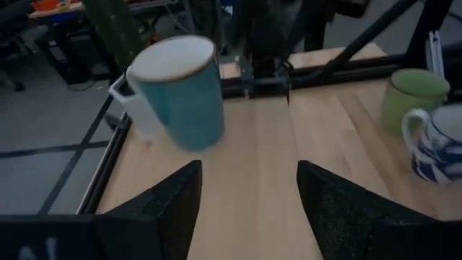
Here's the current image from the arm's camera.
Query: Gripper aimed at the teal-blue mug near x=174, y=71, within 4.2 cm? Answer yes or no.
Result: No
Query: Is the fingertip distance to the blue mug near x=437, y=151 shorter than 20 cm? Answer yes or no.
Result: No
Query: Is the gripper to the left of the handle near x=419, y=113 in the image? Answer yes or no.
Result: Yes
Query: How far in the gripper's pointing direction does the handle near x=419, y=113 lie beyond the fingertips? Use cm. Just the number.
Result: 25.5
Query: Give me the depth of the teal-blue mug near x=174, y=71. Use cm. Just the number.
Result: 22.9
